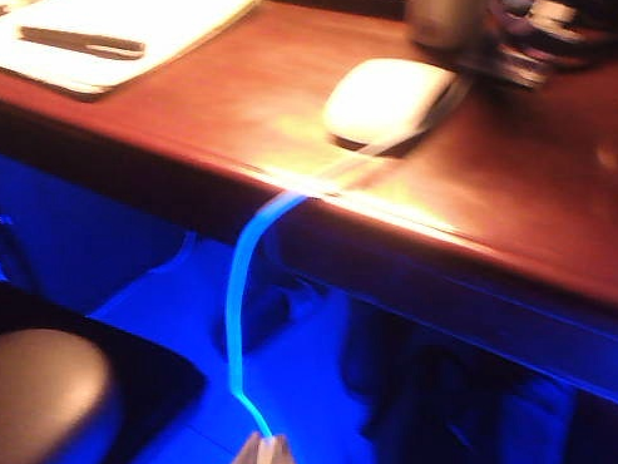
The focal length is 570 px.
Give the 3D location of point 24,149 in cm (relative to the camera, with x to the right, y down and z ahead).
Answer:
(-22.3, -6.4, 45.2)

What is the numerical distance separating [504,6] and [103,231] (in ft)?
3.198

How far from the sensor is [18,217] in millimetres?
1033

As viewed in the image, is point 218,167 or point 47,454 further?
point 218,167

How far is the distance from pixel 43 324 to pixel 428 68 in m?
0.437

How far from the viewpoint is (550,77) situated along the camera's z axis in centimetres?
41.1

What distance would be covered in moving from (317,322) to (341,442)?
0.287 m

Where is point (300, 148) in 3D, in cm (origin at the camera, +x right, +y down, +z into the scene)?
(-0.6, -5.3, 36.0)

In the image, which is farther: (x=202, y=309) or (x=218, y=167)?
(x=202, y=309)

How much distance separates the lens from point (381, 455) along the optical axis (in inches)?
41.36

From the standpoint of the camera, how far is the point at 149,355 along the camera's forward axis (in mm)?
574

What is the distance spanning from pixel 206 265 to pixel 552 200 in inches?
47.35

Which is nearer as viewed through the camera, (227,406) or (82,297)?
(227,406)

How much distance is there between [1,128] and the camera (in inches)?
17.85

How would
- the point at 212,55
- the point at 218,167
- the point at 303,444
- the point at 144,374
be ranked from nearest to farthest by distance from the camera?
the point at 218,167 → the point at 212,55 → the point at 144,374 → the point at 303,444

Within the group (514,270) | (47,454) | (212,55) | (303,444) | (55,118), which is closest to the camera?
(514,270)

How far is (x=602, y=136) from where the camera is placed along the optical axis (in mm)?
348

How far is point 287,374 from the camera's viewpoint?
1196 mm

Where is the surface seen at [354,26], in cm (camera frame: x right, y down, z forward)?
(4.0, -18.3, 50.2)

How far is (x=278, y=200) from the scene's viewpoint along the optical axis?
32.7 centimetres

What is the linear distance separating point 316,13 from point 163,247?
38.94 inches

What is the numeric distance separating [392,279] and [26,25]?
1.359 ft

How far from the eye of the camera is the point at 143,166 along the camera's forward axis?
0.382 metres
